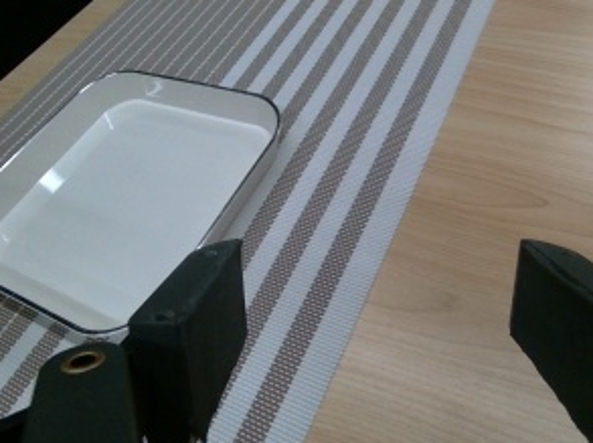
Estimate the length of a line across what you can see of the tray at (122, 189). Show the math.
True span: about 15.6 cm
Opposite edges: (16, 296), (224, 89)
Span in the image = sqrt((224 - 16)^2 + (296 - 89)^2) = 293 px
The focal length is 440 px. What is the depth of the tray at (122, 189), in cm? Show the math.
Distance from the camera = focal length * true span / span in the image = 440 * 15.6 / 293 = 23.4 cm
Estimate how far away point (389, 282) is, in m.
0.193
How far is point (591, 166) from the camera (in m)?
0.208
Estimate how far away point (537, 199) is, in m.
0.203
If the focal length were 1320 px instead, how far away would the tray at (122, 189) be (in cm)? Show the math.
Distance from the camera = focal length * true span / span in the image = 1320 * 15.6 / 293 = 70.3 cm
